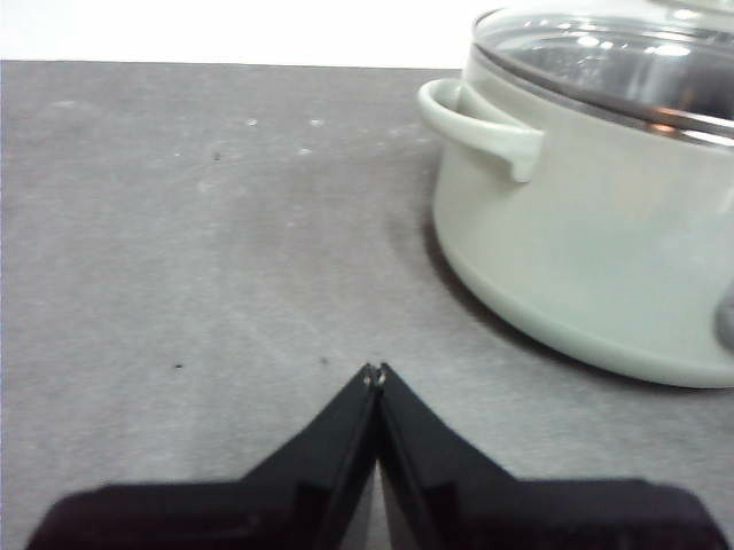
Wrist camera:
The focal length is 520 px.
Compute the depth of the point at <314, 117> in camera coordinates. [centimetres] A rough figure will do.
54
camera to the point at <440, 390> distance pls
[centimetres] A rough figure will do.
26
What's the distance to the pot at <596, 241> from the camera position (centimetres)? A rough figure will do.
22
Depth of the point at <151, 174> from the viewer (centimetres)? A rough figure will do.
42
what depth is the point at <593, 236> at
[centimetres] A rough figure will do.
22
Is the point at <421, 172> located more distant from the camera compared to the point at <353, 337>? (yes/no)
yes
